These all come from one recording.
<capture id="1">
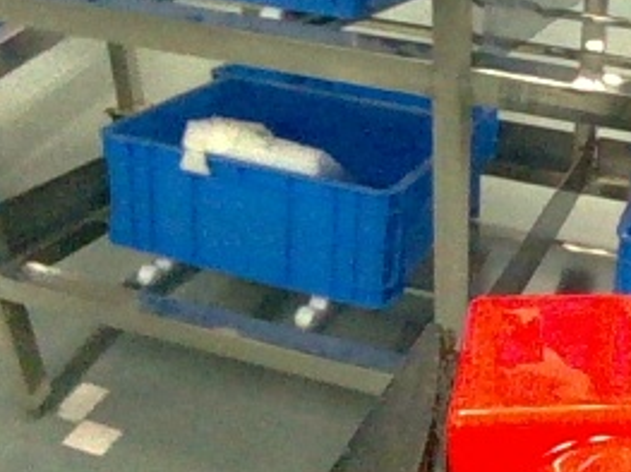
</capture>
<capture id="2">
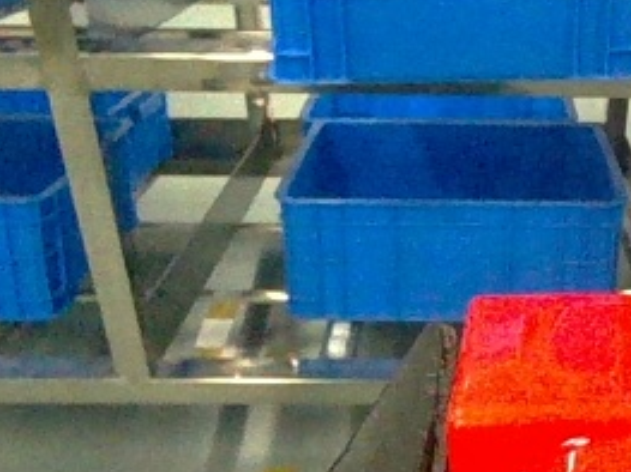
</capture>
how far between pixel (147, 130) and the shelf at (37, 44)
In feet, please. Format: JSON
{"answer_ft": 2.4}
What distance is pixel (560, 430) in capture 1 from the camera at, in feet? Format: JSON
{"answer_ft": 0.3}
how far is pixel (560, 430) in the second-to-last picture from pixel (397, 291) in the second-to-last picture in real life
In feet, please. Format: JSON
{"answer_ft": 3.9}
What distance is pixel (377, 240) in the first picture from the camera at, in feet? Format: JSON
{"answer_ft": 3.9}
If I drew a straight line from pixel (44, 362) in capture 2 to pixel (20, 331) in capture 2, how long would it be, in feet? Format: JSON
{"answer_ft": 0.7}
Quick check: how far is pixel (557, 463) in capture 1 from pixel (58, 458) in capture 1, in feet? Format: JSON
{"answer_ft": 4.8}
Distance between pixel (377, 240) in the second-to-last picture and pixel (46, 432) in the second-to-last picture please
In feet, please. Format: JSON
{"answer_ft": 2.0}
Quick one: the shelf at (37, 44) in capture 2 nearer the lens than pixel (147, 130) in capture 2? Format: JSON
{"answer": true}
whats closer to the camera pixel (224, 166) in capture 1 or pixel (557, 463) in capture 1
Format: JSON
{"answer": "pixel (557, 463) in capture 1"}
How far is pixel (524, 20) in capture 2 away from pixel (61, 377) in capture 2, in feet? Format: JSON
{"answer_ft": 2.4}
